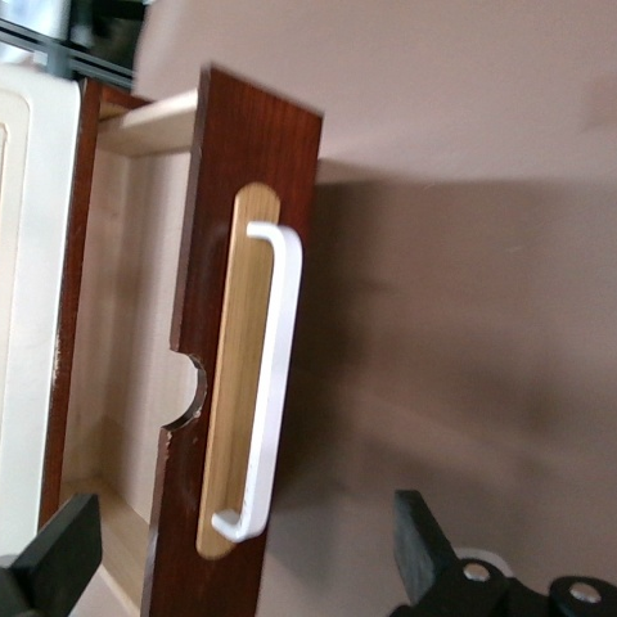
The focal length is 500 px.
(1) Need to align with the white handle: what's my horizontal and vertical correction?
Solution: Left: 1.0 cm and down: 7.6 cm.
(2) Let me know the depth of the white handle.
Solution: 26.5 cm.
